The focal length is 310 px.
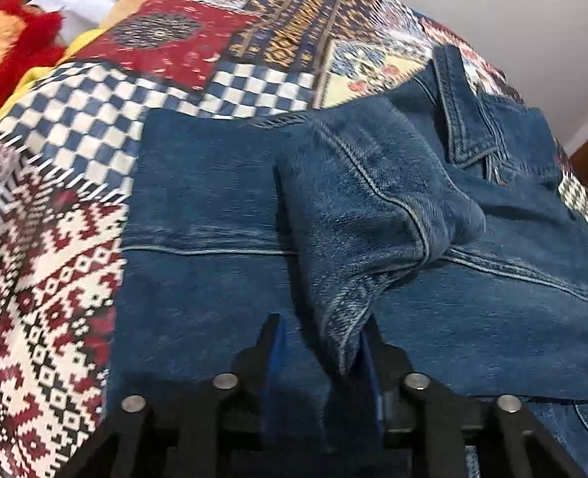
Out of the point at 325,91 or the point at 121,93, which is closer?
the point at 121,93

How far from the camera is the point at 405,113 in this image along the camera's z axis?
207 millimetres

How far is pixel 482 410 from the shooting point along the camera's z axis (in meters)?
0.06

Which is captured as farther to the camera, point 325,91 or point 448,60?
point 325,91

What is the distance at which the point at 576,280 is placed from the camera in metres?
0.18

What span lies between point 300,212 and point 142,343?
95 mm

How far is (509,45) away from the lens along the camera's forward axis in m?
1.07

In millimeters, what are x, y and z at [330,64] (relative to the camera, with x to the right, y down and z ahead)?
(31, -162, 252)

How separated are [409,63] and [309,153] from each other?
0.670 feet

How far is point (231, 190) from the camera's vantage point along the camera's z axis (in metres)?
0.17

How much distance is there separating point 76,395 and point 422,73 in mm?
319

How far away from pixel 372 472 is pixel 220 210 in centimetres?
14.6

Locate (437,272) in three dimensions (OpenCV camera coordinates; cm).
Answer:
(7.4, 1.7, 14.7)

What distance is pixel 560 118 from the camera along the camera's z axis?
1.36 metres

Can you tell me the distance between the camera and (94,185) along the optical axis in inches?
7.22

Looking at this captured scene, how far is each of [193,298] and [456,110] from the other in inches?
8.60

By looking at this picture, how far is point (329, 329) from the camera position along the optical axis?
11.3cm

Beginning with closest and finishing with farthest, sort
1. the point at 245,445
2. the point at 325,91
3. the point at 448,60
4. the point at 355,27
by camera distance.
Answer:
the point at 245,445 → the point at 448,60 → the point at 325,91 → the point at 355,27

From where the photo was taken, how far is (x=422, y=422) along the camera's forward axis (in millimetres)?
60

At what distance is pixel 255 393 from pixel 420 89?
0.741ft

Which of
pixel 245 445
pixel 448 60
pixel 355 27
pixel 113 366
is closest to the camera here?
pixel 245 445

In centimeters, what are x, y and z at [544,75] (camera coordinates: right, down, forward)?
(141.7, -97.2, 114.7)

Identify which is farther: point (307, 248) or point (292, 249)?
point (292, 249)
